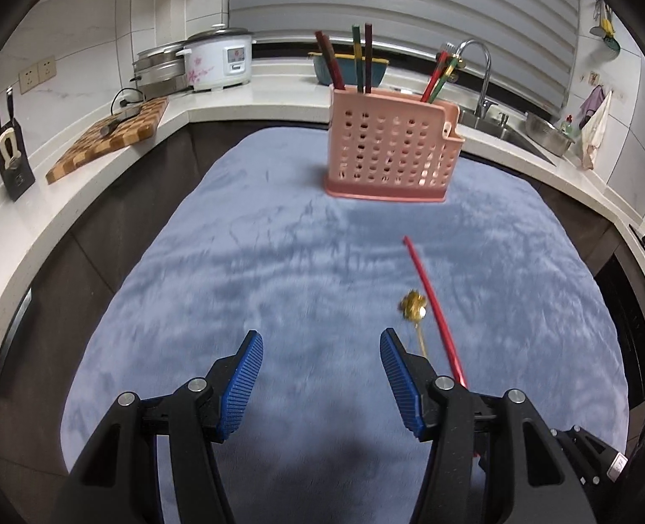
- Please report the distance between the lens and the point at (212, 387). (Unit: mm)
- 77 mm.
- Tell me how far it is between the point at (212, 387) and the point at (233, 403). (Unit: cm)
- My estimate is 0.9 cm.
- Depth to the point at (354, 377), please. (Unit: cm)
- Roughly 18.3 cm from the viewpoint.
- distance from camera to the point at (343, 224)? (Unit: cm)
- 30.0 cm.
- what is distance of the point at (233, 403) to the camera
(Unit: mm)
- Estimated at 77 mm.
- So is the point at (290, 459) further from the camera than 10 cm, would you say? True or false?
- True
